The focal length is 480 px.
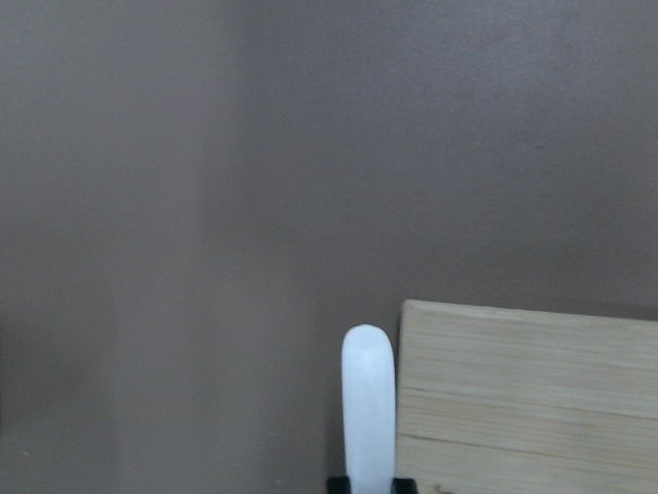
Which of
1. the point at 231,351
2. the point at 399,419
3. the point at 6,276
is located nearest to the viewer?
the point at 399,419

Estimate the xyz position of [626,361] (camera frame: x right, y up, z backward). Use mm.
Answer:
(133, -52, -213)

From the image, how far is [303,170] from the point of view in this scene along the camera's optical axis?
10.18 inches

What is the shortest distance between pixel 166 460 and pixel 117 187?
0.159m

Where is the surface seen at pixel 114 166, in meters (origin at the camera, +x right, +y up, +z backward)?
(-0.126, 0.046, -0.277)

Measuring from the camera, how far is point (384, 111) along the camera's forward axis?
0.251 metres

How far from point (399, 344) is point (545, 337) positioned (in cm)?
6.7

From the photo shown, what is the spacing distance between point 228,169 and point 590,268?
0.638ft

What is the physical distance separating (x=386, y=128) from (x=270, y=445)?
18.2 cm

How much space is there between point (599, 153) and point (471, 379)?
126mm

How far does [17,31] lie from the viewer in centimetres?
28.9

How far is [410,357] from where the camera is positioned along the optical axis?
231 mm

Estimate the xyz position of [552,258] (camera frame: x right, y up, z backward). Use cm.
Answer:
(11.0, -0.7, -23.5)

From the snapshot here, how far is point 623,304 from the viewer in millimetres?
229

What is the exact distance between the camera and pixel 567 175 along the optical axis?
0.235 metres

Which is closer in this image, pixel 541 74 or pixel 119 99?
pixel 541 74

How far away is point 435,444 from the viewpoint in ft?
0.746

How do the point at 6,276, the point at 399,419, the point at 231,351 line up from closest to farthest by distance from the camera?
the point at 399,419
the point at 231,351
the point at 6,276

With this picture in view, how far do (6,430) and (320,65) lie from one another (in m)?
0.289

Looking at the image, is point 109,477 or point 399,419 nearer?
point 399,419

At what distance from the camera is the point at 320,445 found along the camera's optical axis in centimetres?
25.6

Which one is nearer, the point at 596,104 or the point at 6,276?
the point at 596,104

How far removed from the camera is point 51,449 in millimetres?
285
